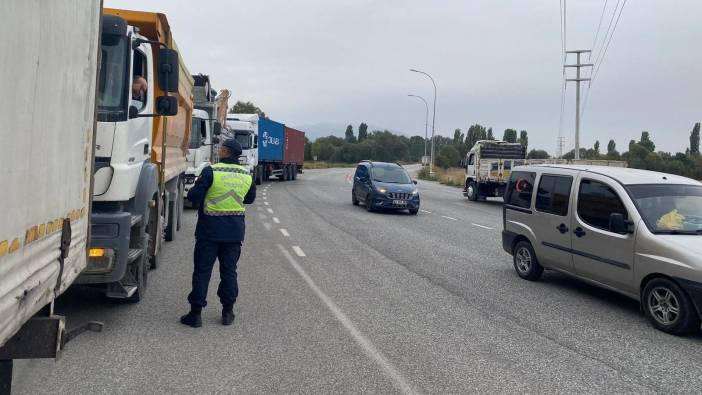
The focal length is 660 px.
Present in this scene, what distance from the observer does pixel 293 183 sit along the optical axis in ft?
129

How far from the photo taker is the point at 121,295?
6098 mm

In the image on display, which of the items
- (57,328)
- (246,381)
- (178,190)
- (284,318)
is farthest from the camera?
(178,190)

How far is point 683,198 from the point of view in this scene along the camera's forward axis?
744 centimetres

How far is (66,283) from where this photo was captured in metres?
3.68

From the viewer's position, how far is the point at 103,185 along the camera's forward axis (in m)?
5.80

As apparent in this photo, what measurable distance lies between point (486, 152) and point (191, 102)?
18.5 meters

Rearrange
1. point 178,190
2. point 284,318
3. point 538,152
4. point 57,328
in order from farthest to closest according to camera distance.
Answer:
point 538,152 → point 178,190 → point 284,318 → point 57,328

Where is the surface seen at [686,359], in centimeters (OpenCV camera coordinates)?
(285, 138, 564)

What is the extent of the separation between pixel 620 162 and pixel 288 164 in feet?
83.1

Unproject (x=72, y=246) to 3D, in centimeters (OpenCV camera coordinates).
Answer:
(-153, 27, 363)

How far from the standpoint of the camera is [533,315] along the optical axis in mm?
7102

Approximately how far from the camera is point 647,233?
695cm

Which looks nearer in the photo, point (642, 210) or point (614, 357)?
point (614, 357)

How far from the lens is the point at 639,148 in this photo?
76.4 meters

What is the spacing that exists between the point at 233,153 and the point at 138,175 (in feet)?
3.20

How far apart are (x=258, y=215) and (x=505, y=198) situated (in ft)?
31.6

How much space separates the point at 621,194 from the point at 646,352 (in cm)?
226

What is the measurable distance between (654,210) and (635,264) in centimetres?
69

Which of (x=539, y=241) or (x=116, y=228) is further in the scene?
(x=539, y=241)

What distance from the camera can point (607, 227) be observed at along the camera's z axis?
757 centimetres

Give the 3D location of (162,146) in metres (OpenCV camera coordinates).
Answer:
(-2.42, -0.66, 8.53)

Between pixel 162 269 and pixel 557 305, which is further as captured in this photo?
pixel 162 269
